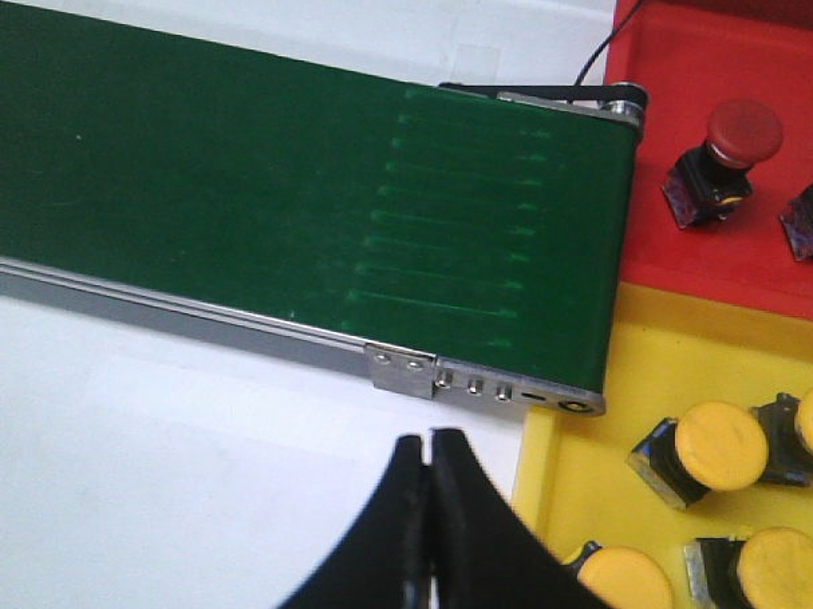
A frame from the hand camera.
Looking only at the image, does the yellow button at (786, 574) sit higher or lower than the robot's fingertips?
Lower
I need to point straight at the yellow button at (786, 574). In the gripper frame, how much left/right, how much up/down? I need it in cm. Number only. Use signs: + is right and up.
+13.9, -12.1
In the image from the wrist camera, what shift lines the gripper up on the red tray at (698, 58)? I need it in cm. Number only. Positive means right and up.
+18.1, +6.9
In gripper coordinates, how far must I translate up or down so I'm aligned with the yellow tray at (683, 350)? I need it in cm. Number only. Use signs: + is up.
-8.4
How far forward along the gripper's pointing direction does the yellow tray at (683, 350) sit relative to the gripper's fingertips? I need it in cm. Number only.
24.5
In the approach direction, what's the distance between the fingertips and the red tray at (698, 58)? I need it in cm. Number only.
38.6
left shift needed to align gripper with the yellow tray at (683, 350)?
No
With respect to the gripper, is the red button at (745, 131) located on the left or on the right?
right
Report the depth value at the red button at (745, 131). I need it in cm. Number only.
33.8
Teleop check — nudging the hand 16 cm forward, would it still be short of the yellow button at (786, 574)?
No
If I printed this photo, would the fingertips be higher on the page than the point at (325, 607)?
Yes
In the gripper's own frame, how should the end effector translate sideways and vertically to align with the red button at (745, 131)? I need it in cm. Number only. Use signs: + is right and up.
+15.8, +3.5
